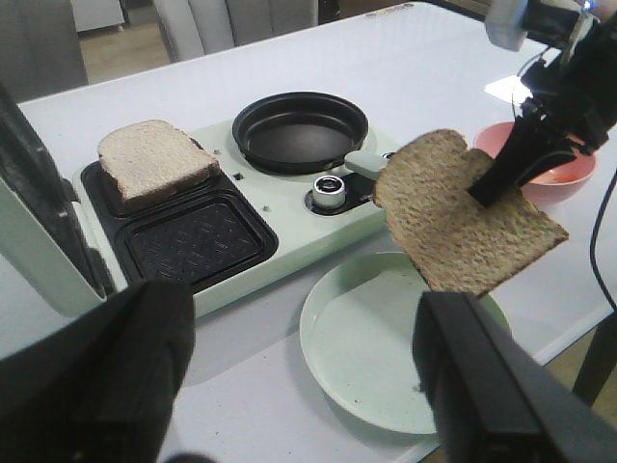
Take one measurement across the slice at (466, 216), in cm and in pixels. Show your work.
Real size ≈ 13.2 cm
Edges: (412, 143), (510, 276)
Apparent size = √((510 - 412)² + (276 - 143)²) = 165 px
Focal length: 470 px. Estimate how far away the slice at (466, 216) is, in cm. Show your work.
Distance = focal length · real size / apparent size = 470 · 13.2 / 165 = 37.6 cm
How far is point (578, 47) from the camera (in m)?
0.309
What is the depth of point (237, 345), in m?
0.434
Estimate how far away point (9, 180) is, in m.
0.306
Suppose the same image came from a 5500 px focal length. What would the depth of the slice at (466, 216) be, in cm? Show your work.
Distance = focal length · real size / apparent size = 5500 · 13.2 / 165 = 440.0 cm
